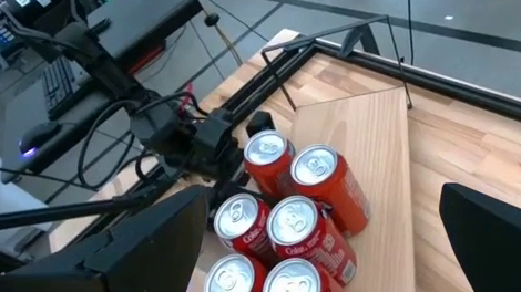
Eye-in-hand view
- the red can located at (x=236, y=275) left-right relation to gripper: Left
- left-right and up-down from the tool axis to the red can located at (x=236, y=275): Left: 6.7 centimetres; down: 19.2 centimetres
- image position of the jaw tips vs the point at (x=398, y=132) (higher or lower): Lower
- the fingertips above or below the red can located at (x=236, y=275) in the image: Above
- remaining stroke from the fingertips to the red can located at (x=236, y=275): 18.0 centimetres
